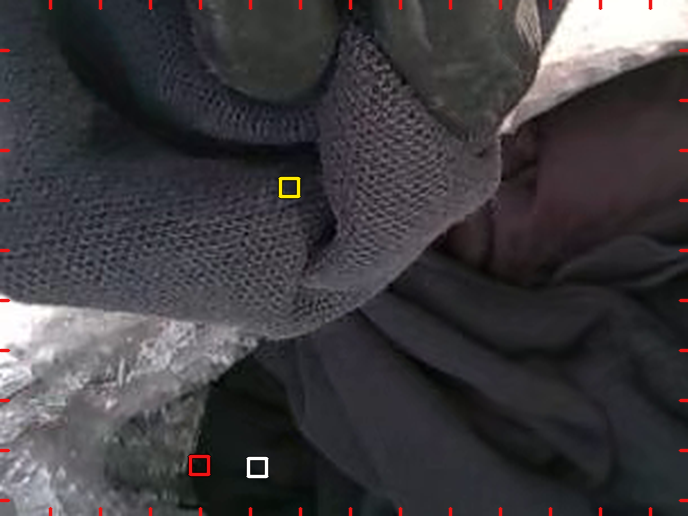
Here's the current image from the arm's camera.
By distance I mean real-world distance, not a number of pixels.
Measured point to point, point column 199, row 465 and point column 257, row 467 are 0.8 inches apart.
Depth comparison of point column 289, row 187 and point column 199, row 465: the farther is point column 199, row 465.
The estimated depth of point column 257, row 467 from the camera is 13.5 inches.
